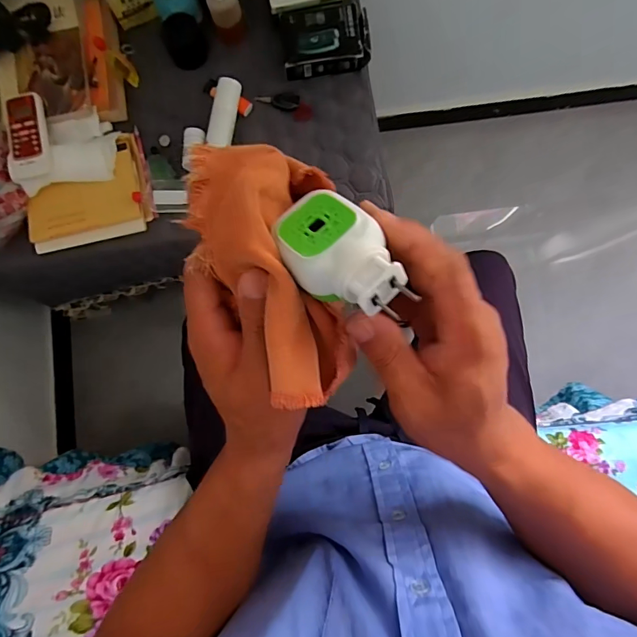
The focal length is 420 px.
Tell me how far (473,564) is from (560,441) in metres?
0.44

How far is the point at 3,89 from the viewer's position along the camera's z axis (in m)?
0.65

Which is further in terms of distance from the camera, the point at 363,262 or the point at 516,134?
the point at 516,134

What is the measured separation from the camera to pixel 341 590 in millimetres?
258

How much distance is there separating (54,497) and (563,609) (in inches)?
26.16

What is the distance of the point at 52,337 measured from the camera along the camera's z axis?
111.0 centimetres

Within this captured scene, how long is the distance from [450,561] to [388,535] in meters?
0.05

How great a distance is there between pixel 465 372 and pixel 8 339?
112.4 centimetres

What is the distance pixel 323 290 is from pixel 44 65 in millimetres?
724

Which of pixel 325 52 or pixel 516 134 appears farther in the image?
pixel 516 134

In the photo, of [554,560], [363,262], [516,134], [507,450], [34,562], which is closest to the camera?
[363,262]

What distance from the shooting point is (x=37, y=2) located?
650 millimetres

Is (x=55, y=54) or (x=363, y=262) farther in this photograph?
(x=55, y=54)

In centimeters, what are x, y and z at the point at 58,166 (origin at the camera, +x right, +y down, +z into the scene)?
(-40.0, -23.4, 63.6)

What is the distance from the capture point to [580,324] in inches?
47.89

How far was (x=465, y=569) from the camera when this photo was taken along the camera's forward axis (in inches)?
10.48

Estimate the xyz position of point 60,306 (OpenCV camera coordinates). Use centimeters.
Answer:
(-57.1, -2.8, 92.1)

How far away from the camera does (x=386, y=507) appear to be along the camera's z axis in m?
0.34

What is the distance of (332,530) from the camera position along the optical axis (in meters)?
0.31

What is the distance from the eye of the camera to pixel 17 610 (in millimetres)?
591

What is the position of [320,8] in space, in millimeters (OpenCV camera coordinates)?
(3, -490, 654)

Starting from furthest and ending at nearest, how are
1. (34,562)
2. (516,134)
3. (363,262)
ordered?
1. (516,134)
2. (34,562)
3. (363,262)

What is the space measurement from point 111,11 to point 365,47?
1.364 feet
